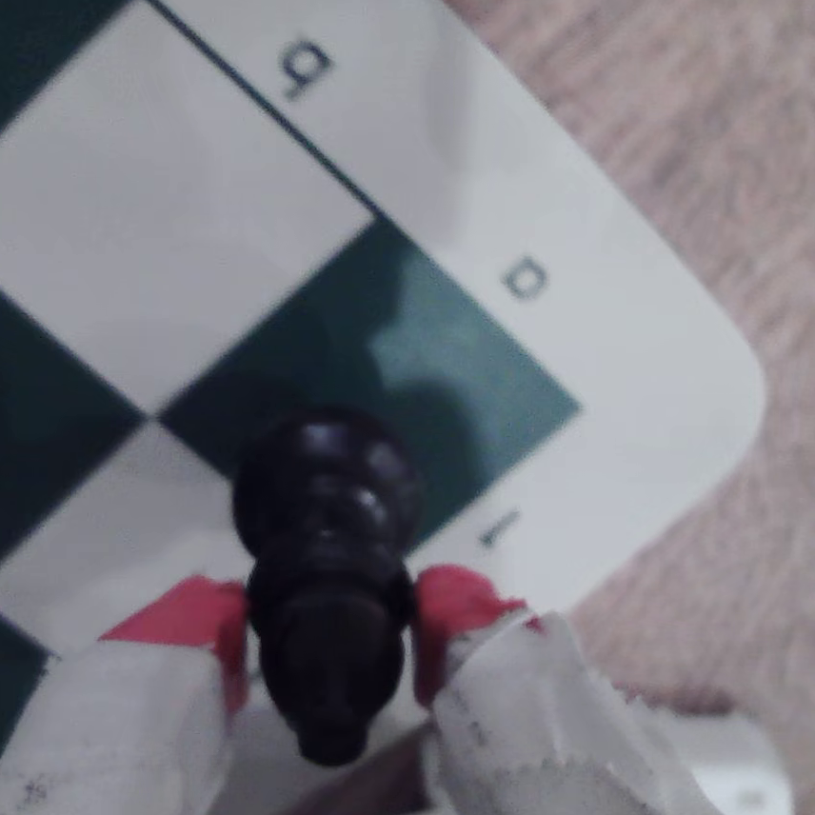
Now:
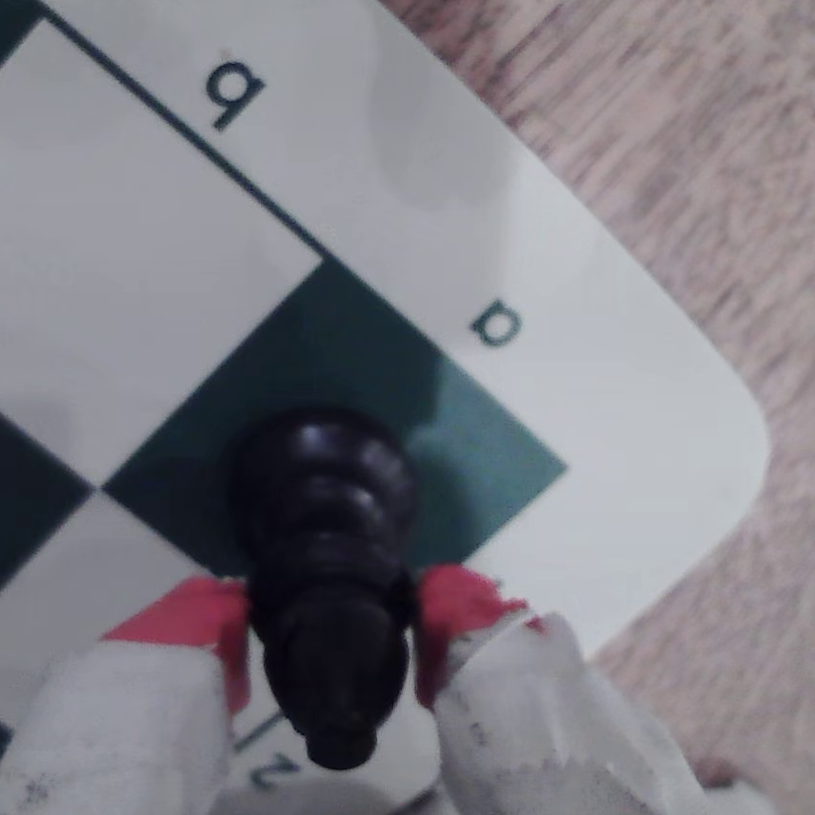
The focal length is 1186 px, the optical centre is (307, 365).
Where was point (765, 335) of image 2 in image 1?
[764, 297]
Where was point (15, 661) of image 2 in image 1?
[60, 581]
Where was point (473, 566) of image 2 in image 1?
[497, 502]
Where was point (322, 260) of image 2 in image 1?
[374, 217]
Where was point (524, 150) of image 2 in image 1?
[558, 129]
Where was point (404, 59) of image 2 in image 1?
[457, 46]
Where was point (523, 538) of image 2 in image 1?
[538, 472]
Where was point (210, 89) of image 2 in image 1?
[286, 65]
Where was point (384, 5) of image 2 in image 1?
[443, 0]
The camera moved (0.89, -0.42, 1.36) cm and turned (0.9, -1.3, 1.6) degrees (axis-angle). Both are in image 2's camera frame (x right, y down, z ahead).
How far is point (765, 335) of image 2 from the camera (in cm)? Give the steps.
Same point in image 1: (764, 297)
Lens distortion: too large to triangulate
Estimated depth ≈ 12.5 cm
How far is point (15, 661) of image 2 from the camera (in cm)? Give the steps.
Same point in image 1: (60, 581)
Lens distortion: too large to triangulate
Estimated depth ≈ 13.8 cm
